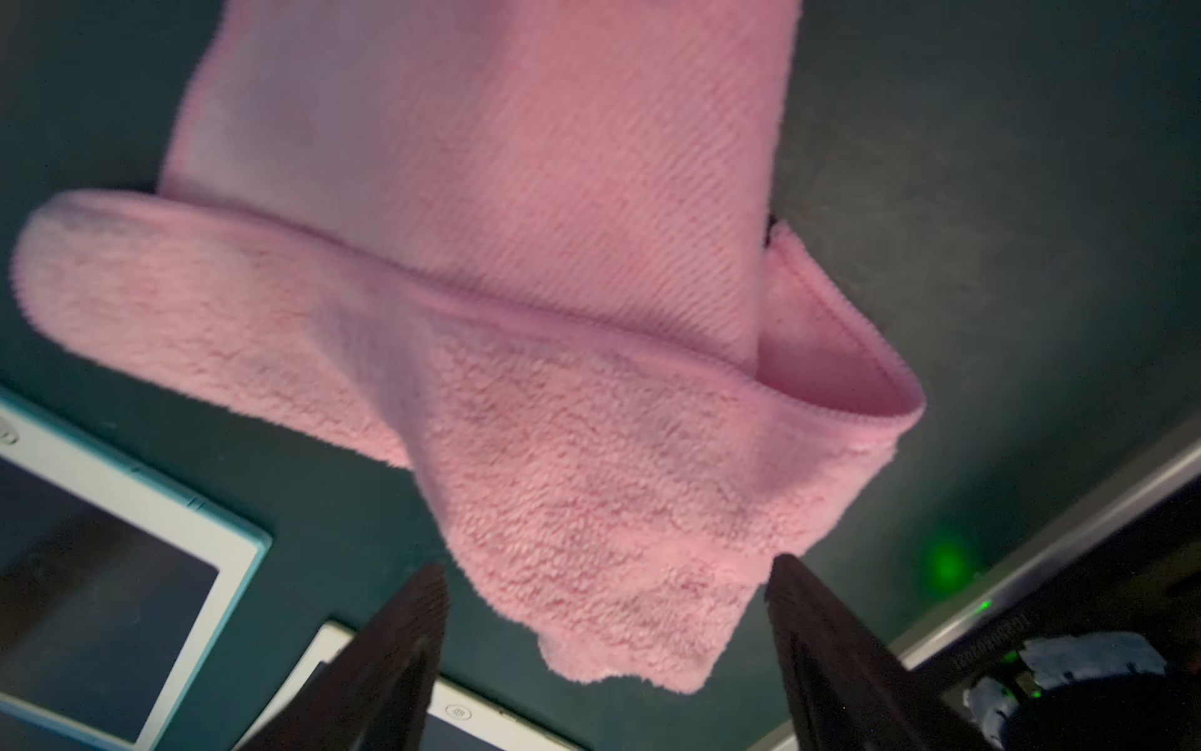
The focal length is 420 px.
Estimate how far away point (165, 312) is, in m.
0.113
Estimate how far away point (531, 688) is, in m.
0.203
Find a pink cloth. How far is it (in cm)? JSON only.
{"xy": [440, 259], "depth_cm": 9.6}
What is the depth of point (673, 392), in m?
0.100
